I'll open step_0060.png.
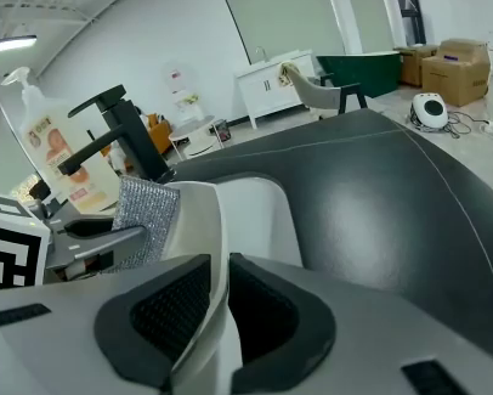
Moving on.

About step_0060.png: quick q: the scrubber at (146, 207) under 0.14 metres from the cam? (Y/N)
N

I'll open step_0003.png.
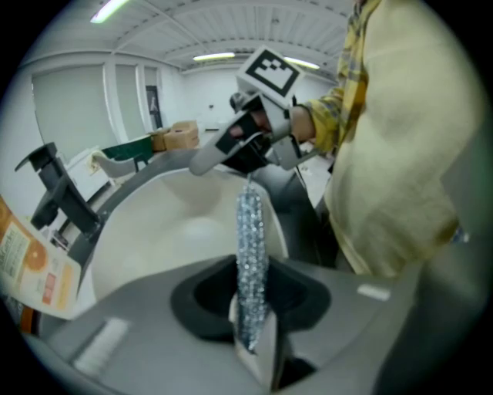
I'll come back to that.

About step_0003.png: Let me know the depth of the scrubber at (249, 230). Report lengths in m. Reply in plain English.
It's about 0.09 metres away.

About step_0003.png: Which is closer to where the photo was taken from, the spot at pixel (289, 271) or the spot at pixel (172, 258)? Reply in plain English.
The spot at pixel (289, 271).

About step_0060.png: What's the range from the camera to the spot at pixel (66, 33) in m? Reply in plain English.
I'd say 1.33 metres.

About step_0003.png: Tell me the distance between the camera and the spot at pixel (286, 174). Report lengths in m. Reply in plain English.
Looks like 0.29 metres.

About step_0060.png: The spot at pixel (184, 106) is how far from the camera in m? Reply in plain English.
Close to 2.30 metres.

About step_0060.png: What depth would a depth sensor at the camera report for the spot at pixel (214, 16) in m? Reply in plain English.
The spot at pixel (214, 16) sits about 1.73 metres away.

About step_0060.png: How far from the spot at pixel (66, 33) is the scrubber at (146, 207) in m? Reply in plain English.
That's roughly 3.91 metres.

